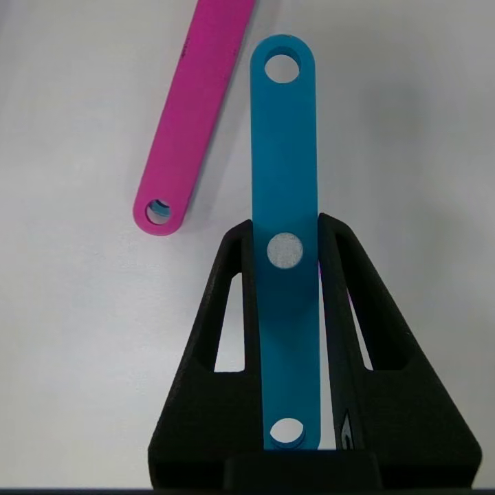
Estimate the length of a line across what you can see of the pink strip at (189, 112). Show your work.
Actual span ≈ 2.0 cm
Edge pixels: (165, 104), (216, 121)
Apparent span = √((216 − 165)² + (121 − 104)²) = 54 px
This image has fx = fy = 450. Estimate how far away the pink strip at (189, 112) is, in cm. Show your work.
Distance = focal length × actual span ÷ apparent span = 450 × 2.0 ÷ 54 = 16.7 cm
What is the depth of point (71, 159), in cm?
17.5
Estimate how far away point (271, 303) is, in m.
0.133
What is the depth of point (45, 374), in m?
0.183
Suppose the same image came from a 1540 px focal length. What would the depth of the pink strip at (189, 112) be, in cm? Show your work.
Distance = focal length × actual span ÷ apparent span = 1540 × 2.0 ÷ 54 = 57.0 cm
